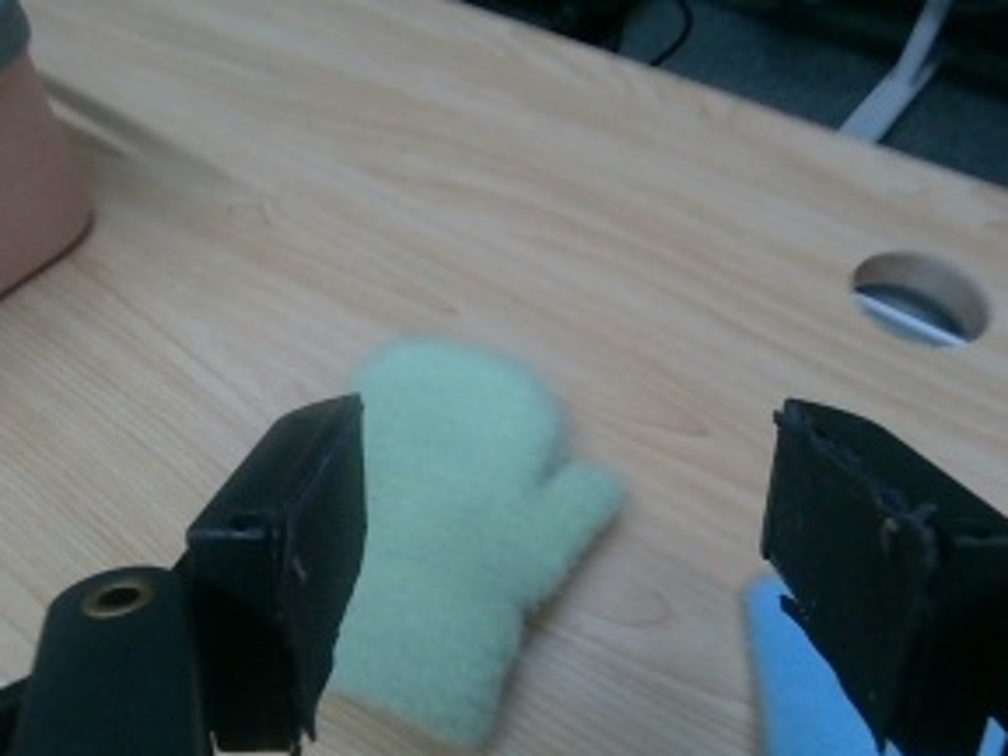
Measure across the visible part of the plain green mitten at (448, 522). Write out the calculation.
Physical span ~ 10.3 cm
Edge pixels: (366, 700), (521, 367)
Apparent span = sqrt((521 - 366)**2 + (700 - 367)**2) = 367 px
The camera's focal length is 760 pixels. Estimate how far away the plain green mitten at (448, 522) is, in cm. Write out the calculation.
Distance = focal length * physical span / apparent span = 760 * 10.3 / 367 = 21.3 cm
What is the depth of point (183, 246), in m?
0.297
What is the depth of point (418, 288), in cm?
28.5
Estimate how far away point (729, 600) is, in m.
0.214
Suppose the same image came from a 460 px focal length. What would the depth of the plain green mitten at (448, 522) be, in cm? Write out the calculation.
Distance = focal length * physical span / apparent span = 460 * 10.3 / 367 = 12.9 cm
